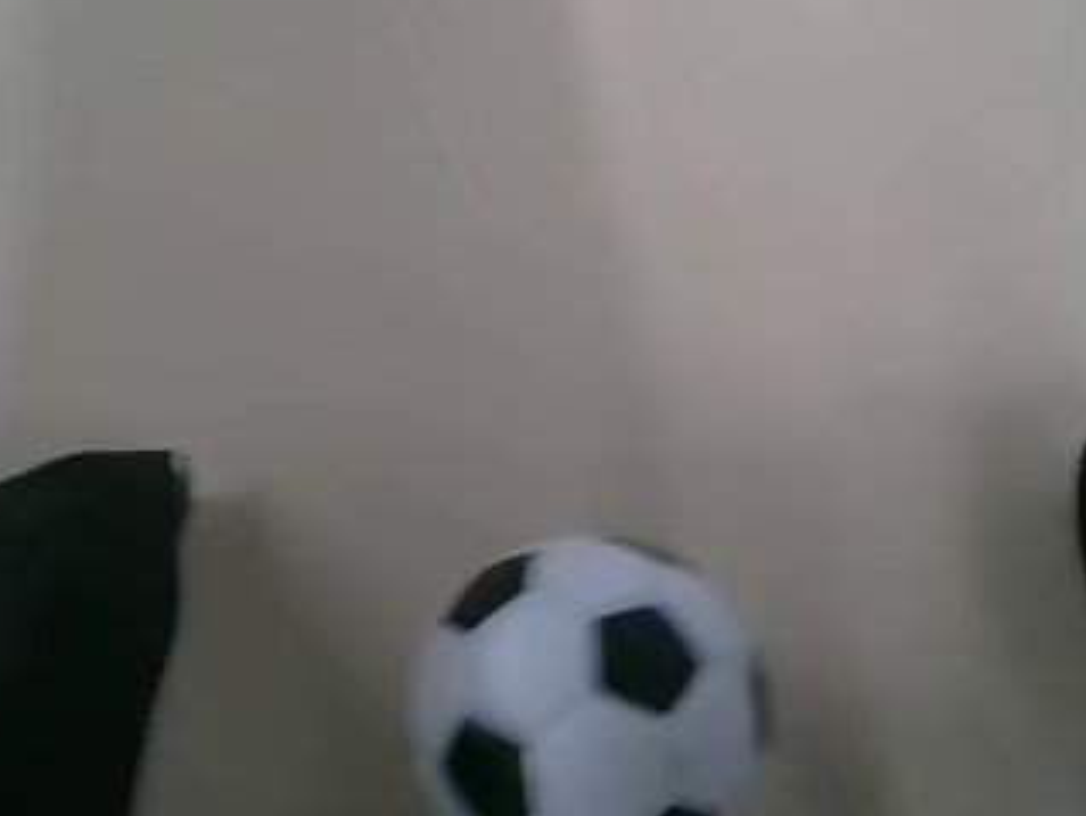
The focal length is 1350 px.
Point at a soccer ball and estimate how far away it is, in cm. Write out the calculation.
Position in the image: (592, 715)
Edge pixels: (445, 615), (725, 815)
Span in the image = sqrt((725 - 445)^2 + (815 - 615)^2) = 344 px
Real span: about 2.1 cm
Distance from the camera = focal length * real span / span in the image = 1350 * 2.1 / 344 = 8.2 cm
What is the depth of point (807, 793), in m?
0.094
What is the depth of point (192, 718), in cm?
9.4
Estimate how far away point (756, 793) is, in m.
0.094
